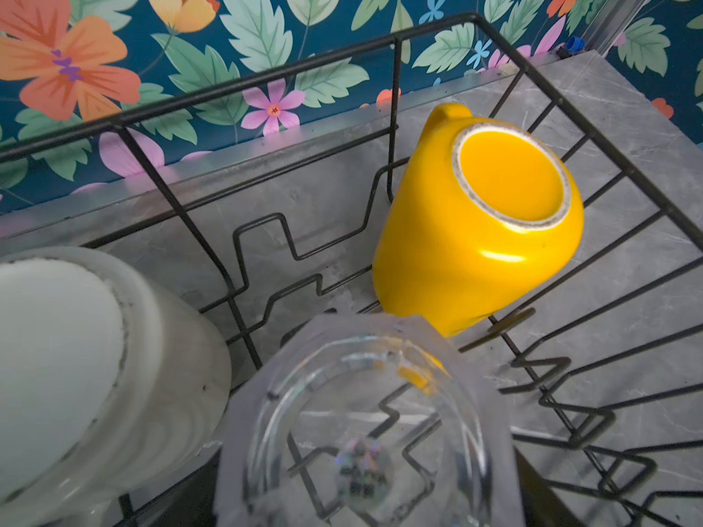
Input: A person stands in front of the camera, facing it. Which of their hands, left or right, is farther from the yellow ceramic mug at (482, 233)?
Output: right
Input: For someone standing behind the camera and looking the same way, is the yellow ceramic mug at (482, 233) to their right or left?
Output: right
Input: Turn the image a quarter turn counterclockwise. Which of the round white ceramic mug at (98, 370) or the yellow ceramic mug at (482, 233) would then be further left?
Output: the yellow ceramic mug
